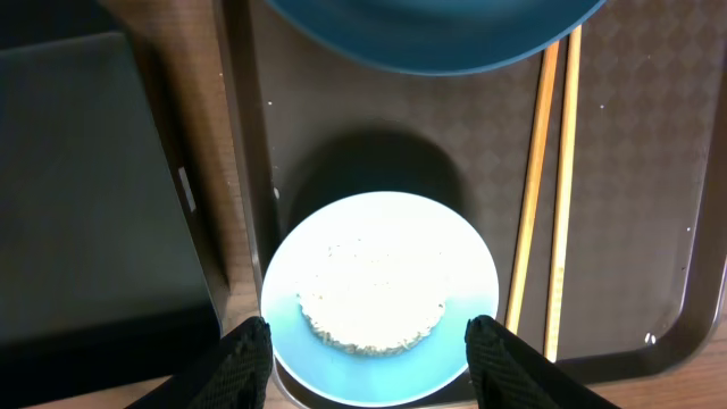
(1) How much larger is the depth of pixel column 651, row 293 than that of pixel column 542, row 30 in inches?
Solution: 3.4 in
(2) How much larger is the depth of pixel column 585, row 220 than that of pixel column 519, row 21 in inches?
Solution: 2.2 in
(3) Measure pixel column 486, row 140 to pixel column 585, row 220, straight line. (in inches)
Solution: 3.4 in
